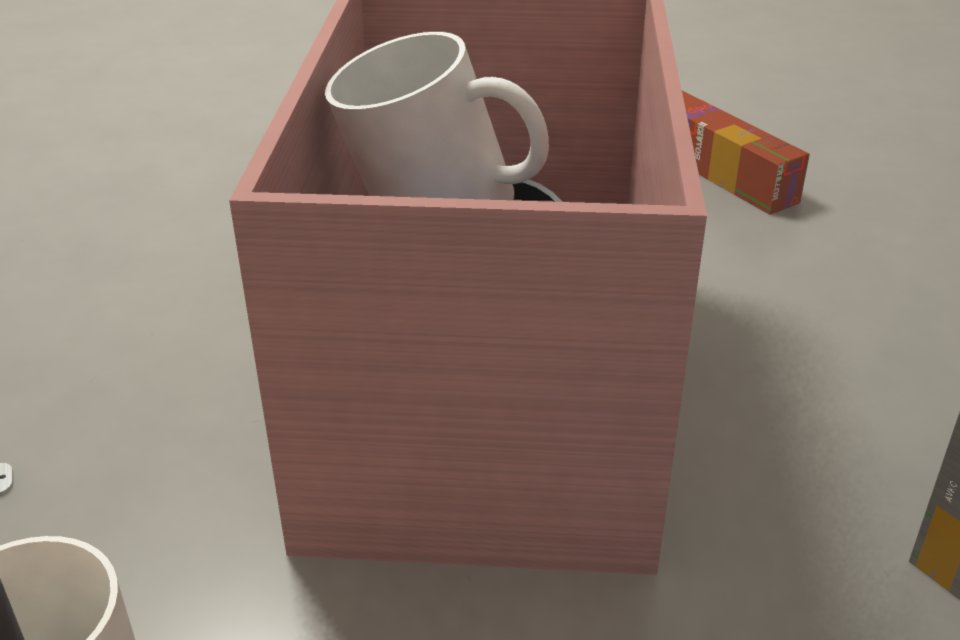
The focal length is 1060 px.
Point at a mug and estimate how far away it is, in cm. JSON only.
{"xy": [429, 121], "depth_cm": 54.8}
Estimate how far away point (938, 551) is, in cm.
55.1
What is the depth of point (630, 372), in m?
0.487
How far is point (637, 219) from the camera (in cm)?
44.0
